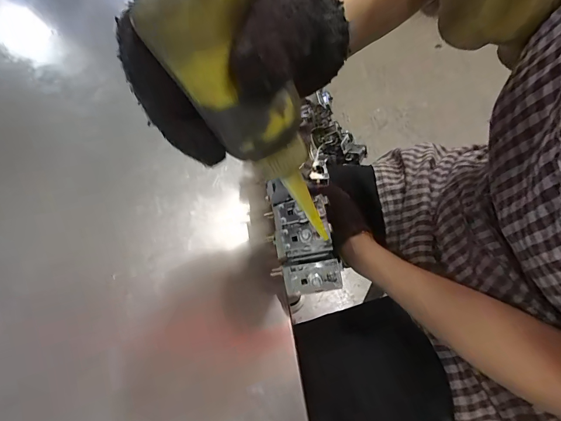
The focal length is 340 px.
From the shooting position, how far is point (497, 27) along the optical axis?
27.7 cm

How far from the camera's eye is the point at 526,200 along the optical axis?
246 mm

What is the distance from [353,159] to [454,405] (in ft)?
1.225

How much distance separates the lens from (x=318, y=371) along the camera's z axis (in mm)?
463

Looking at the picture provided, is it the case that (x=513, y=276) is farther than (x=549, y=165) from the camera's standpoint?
Yes

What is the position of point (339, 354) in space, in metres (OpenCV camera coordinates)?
(0.080, 0.196, 0.471)

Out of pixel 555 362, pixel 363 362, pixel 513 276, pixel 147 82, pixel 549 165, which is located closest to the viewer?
pixel 147 82

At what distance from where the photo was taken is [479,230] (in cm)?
36.6

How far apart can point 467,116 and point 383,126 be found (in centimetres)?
31.0

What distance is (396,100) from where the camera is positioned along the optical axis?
1.365 m

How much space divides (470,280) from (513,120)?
185 mm

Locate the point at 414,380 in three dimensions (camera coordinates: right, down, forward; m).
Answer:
(0.163, 0.208, 0.420)

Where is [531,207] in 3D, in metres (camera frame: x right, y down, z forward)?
(0.173, -0.002, 0.238)

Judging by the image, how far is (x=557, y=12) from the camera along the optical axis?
0.775 ft

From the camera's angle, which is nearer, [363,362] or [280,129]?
[280,129]

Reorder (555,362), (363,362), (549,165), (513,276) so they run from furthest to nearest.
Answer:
(363,362), (513,276), (555,362), (549,165)

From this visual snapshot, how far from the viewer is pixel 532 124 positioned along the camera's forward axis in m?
0.249

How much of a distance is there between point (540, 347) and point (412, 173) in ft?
0.906

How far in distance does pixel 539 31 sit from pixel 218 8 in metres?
0.259

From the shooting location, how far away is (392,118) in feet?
4.531

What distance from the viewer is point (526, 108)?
0.831ft

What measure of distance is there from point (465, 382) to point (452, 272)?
114 millimetres

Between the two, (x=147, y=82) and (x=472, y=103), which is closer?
(x=147, y=82)
